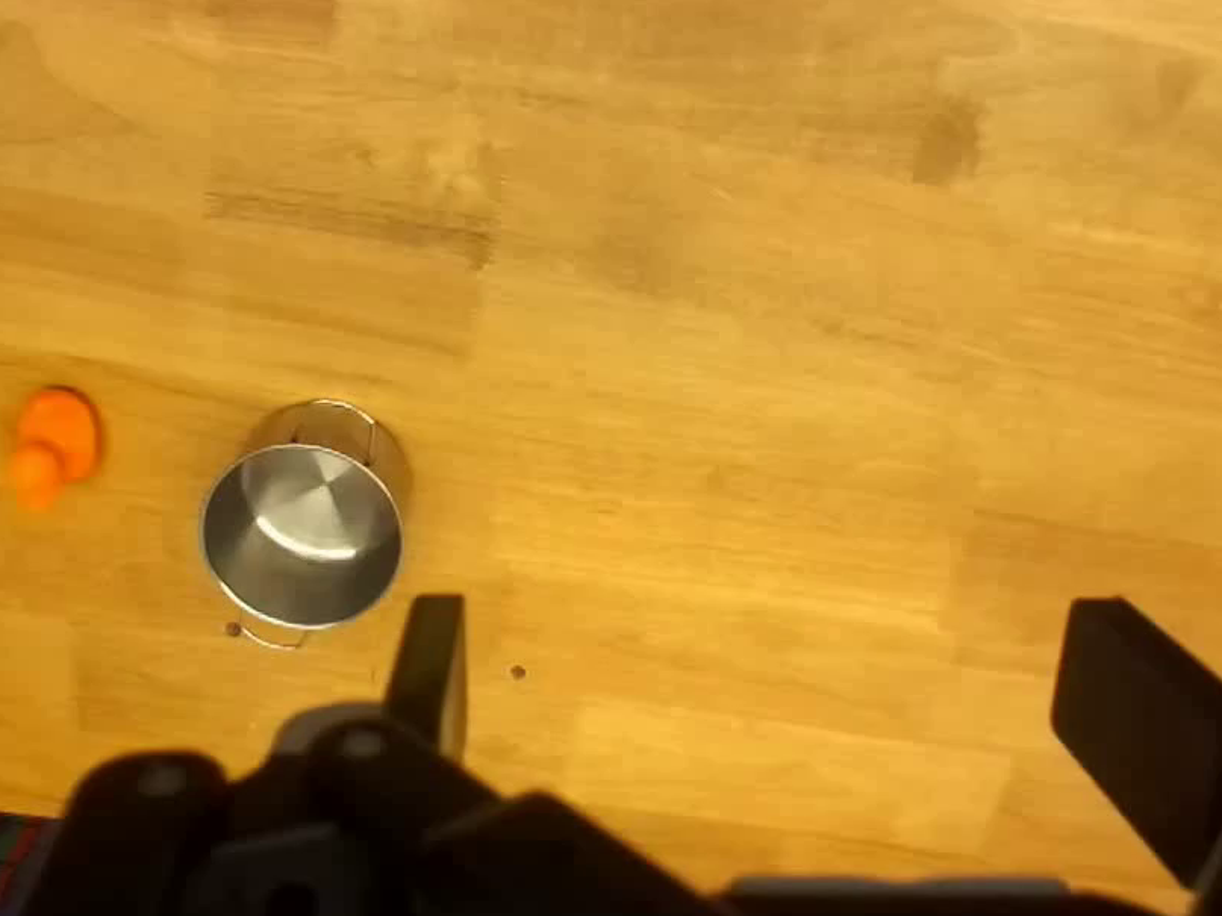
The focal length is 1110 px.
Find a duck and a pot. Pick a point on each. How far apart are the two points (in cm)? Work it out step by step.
Duck: at (59, 435), depth ≈ 53.2 cm
Pot: at (306, 536), depth ≈ 58.5 cm
Difference across the image ≈ 11.7 cm
Depth difference = 58.5 − 53.2 = 5.3 cm
Total distance = √(difference across the image² + depth difference²) = √(11.7² + 5.3²) = 12.8 cm
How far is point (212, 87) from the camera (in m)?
0.492
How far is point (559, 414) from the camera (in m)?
0.561
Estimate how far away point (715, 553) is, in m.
0.597
